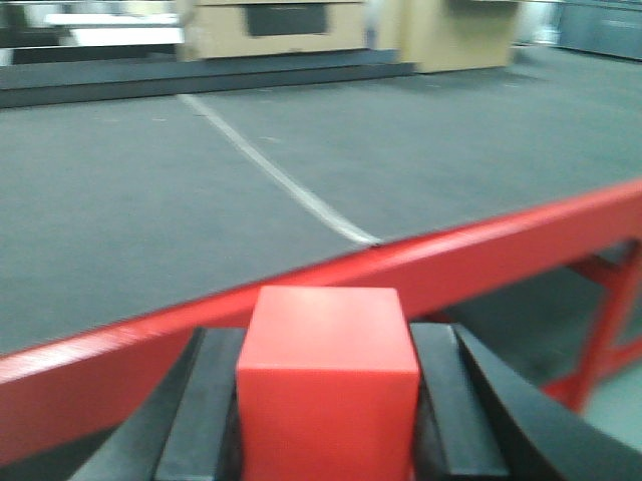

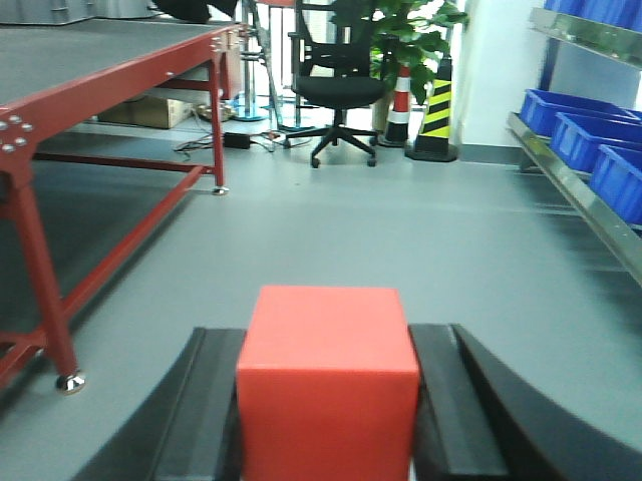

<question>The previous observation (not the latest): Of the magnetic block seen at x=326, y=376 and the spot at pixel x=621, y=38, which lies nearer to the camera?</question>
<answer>The magnetic block seen at x=326, y=376, by the look of it.</answer>
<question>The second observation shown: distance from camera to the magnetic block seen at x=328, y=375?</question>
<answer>Depth: 8.9 cm.</answer>
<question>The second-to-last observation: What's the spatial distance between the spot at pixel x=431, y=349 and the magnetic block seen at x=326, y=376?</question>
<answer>My estimate is 2.3 cm.</answer>
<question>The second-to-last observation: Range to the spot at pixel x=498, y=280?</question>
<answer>Around 71.2 cm.</answer>
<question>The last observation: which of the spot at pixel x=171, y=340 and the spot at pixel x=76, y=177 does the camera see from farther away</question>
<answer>The spot at pixel x=76, y=177 is deeper.</answer>
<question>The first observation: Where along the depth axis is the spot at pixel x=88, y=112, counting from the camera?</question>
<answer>Around 115.8 cm.</answer>
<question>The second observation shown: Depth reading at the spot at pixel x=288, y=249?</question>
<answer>I'd estimate 210.8 cm.</answer>
